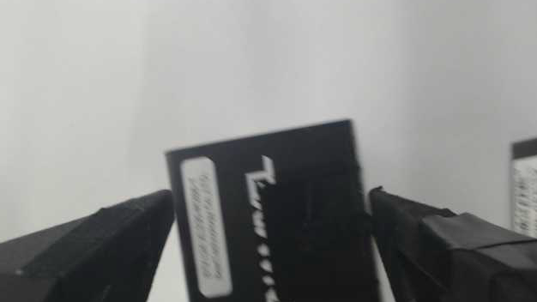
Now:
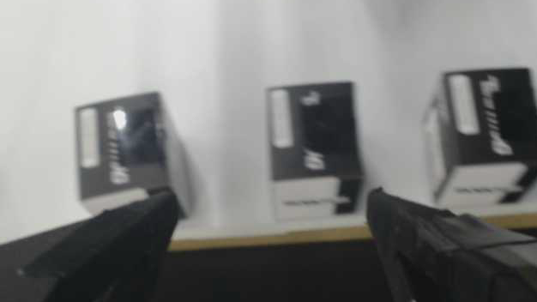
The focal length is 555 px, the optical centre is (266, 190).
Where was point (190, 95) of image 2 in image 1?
[339, 56]
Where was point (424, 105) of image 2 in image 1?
out of view
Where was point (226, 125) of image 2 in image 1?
[405, 121]
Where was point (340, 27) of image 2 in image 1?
out of view
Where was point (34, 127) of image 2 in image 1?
[56, 107]
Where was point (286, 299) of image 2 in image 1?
out of view
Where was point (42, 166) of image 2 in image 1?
[80, 185]
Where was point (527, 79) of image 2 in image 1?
out of view
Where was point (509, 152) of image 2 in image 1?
out of view
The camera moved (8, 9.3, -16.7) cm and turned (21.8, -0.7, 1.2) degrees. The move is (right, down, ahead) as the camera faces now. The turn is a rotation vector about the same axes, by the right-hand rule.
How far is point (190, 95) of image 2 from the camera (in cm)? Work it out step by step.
In image 1: (339, 56)
Lens distortion: small
Without the rotation = (339, 56) rotated by (-21.8, 0.7, -1.2) degrees = (344, 269)
Parallax in y = 269 - 95 = 174 px
Pixels from centre = 269 - 190 = 79 px
Depth = (focal length * move down - pixels from centre * move ahead) / parallax = (555 * 9.3 - 79 * (-16.7)) / 174 = (5161.5 - (-1319.3)) / 174 = 6480.8 / 174 = 37.2 cm
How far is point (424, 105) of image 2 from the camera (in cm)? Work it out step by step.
In image 1: out of view, so can't triangulate
Estimated depth ≈ 35.9 cm
